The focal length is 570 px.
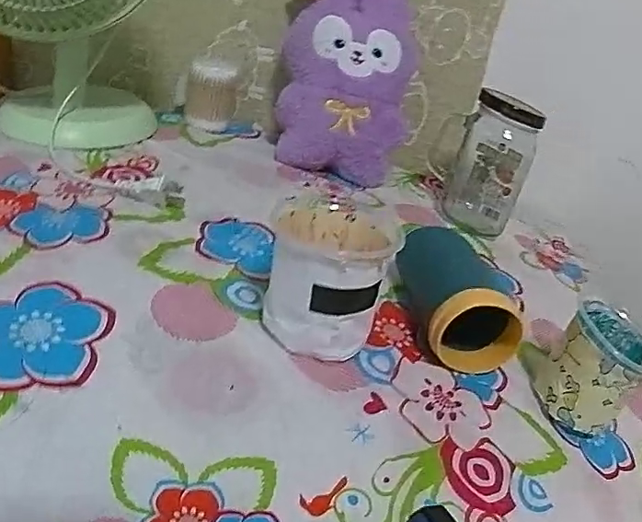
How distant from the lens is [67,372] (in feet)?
0.863

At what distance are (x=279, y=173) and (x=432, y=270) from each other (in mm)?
236

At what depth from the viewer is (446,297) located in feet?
1.155

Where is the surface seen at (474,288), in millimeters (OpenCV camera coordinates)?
(97, 15, 349)

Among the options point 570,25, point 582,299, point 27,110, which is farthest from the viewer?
point 570,25

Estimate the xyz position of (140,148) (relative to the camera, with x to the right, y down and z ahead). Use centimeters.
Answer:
(-17.3, -11.4, 53.2)

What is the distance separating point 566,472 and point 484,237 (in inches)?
12.11

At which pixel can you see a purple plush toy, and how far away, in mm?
(348,88), 553 mm

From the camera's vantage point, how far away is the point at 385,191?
0.608 metres

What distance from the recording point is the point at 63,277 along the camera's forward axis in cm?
32.8

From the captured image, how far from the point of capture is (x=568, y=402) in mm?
340

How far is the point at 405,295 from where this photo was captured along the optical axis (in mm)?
427

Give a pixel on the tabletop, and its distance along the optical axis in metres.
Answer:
(76,400), 0.250 metres

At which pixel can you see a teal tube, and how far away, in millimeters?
[460,300], 344 millimeters

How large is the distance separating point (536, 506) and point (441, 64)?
50.8cm

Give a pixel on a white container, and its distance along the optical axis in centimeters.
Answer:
(330, 275), 30.1 centimeters

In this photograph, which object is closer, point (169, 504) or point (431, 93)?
point (169, 504)

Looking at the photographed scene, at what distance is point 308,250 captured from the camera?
0.295 metres

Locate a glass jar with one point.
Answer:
[490,160]

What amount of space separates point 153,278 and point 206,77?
32.0 cm

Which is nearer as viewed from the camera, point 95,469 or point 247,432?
point 95,469

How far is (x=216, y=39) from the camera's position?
617 mm
